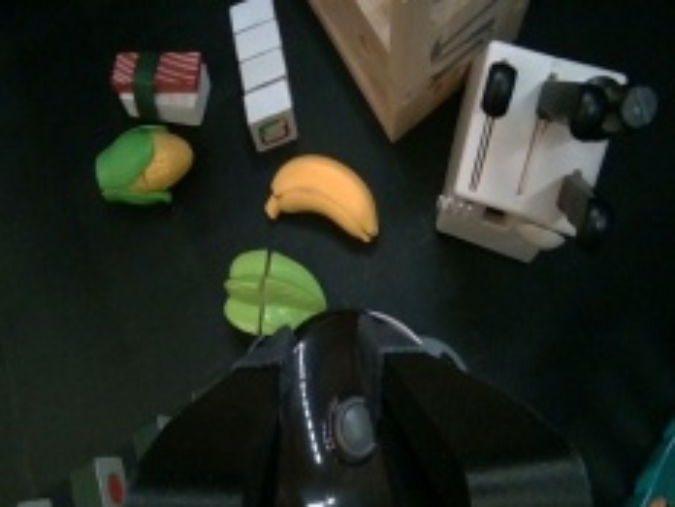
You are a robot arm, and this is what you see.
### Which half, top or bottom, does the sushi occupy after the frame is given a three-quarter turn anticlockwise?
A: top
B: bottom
A: top

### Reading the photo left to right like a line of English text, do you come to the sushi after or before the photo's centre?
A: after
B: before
B: before

